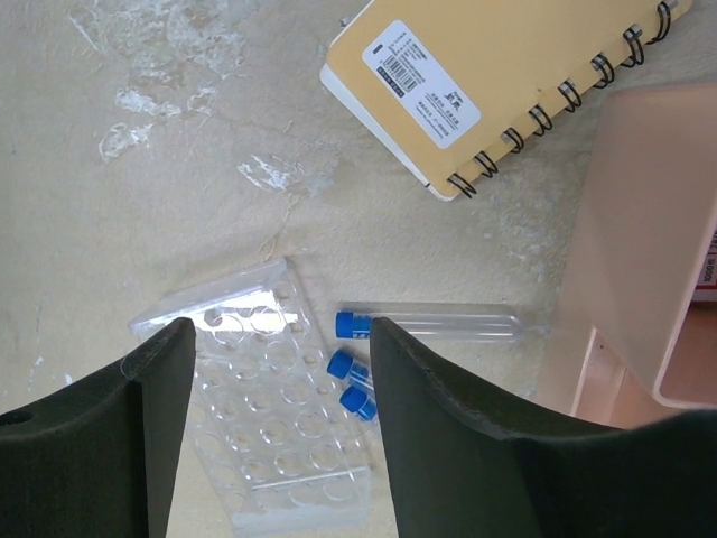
Ignoring left and right, is the tray near [632, 213] up or down from the yellow spiral notebook near [486, 90] in the picture?
Answer: down
Quick one: left or right to line the gripper up with the yellow spiral notebook near [486, 90]?
Answer: right
Which way — right or left — should the gripper move to back off from the tray near [632, 213]?
Answer: left
quick depth q: does the rack near [285, 437] need to go farther from the cam or closer to the cam to get to the yellow spiral notebook near [486, 90]?
Answer: closer
In relation to the tray near [632, 213], is the rack near [285, 437] right or left in the image?
Answer: left
To put the rack near [285, 437] at the tray near [632, 213], which way in the frame must it move? Answer with up or down.
Answer: up
